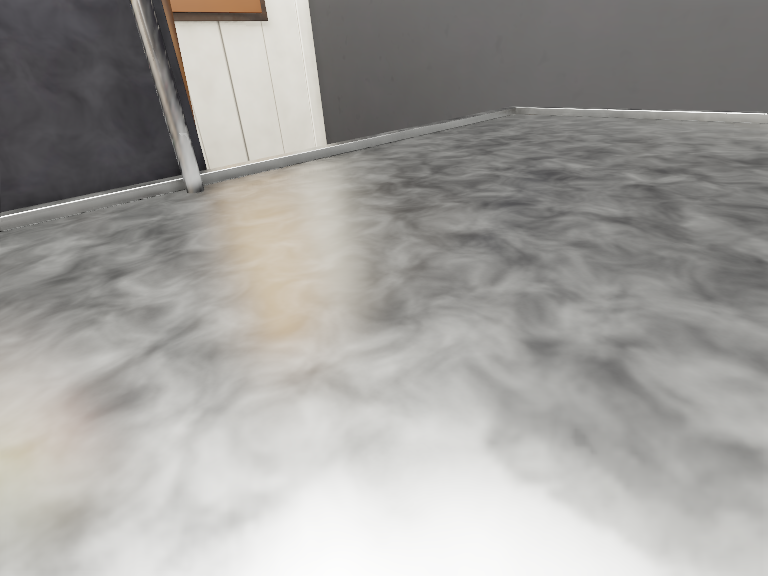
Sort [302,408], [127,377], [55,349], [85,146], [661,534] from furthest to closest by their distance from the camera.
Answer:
[85,146]
[55,349]
[127,377]
[302,408]
[661,534]

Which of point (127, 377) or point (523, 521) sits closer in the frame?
point (523, 521)

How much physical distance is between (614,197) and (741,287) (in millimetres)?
233

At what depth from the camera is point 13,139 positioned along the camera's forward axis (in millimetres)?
578

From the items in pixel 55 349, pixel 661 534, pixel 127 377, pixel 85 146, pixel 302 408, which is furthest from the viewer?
pixel 85 146

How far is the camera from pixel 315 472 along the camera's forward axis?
0.641 ft

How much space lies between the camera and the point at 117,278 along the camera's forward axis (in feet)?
1.326

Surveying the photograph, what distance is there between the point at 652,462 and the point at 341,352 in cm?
17.8

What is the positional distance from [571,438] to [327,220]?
1.262 feet

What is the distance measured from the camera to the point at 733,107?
100.8 centimetres

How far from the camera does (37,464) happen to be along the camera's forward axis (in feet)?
0.691

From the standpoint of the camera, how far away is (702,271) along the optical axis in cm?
33.7

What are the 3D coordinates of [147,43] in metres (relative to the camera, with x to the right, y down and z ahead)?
(-0.331, -0.342, 0.577)

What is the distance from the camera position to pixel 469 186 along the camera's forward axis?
60.3 centimetres

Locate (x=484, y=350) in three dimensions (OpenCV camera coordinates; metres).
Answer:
(0.065, 0.041, 0.267)

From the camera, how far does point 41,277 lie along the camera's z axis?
419 mm

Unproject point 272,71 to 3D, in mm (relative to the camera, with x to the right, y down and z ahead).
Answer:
(-541, -1051, 1999)

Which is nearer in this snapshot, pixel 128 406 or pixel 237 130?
pixel 128 406

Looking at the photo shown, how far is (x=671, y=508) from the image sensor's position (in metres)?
0.169

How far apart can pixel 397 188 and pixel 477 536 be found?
1.704 ft

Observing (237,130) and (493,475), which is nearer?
(493,475)

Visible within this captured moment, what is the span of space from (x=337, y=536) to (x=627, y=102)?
1.379 metres

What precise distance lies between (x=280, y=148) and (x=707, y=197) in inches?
78.71
